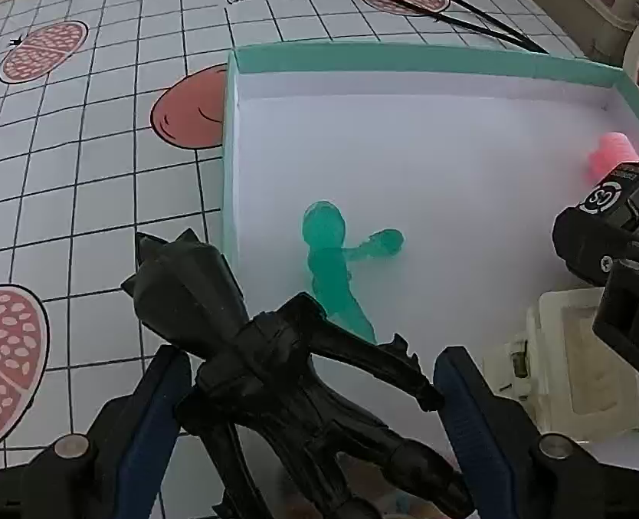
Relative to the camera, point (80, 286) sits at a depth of 17 centimetres.
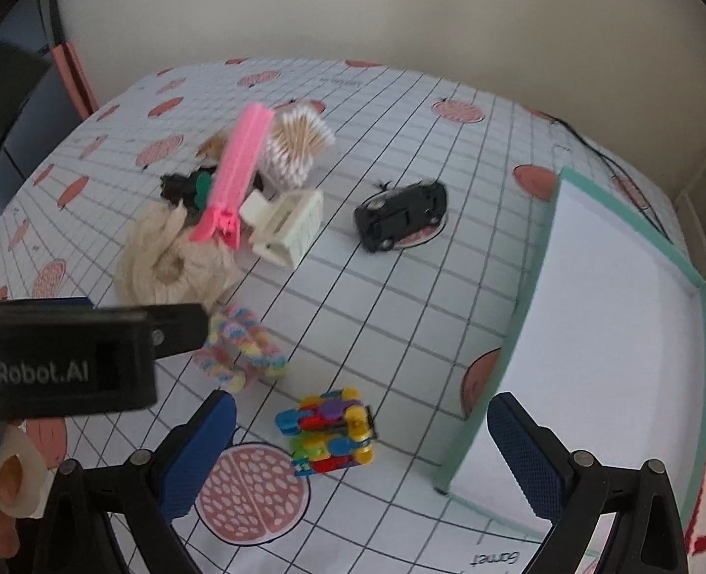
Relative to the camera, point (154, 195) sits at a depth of 26 centimetres.
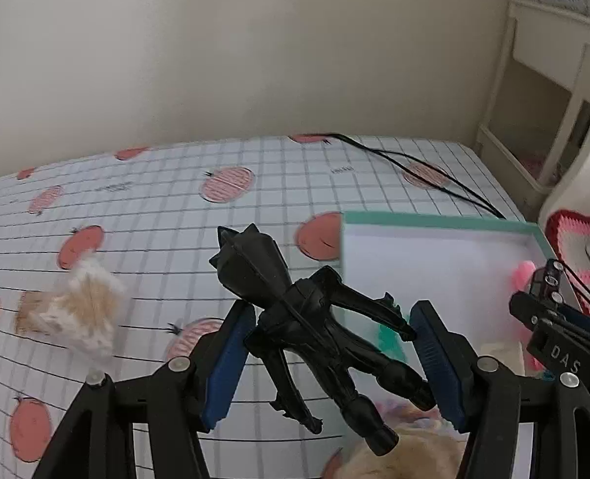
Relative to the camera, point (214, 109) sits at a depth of 48 centimetres.
